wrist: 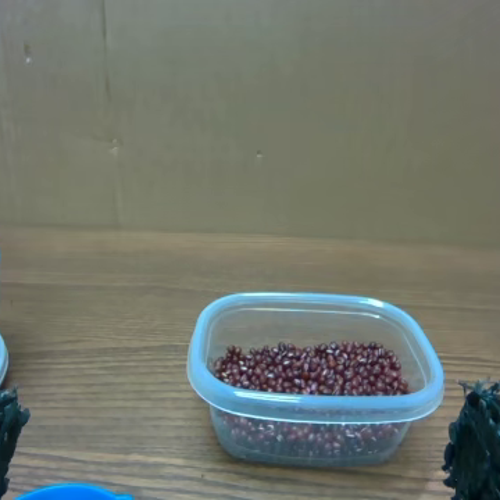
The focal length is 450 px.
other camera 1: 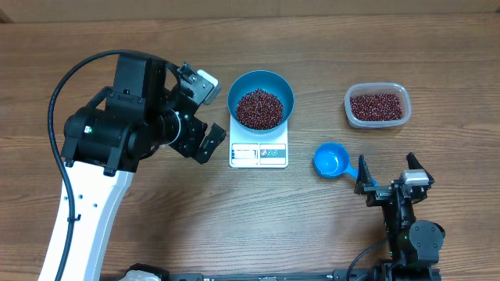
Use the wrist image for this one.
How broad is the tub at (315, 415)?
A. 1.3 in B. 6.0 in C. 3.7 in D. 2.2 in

B

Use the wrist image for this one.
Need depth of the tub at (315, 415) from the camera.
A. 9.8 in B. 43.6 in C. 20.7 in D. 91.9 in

A

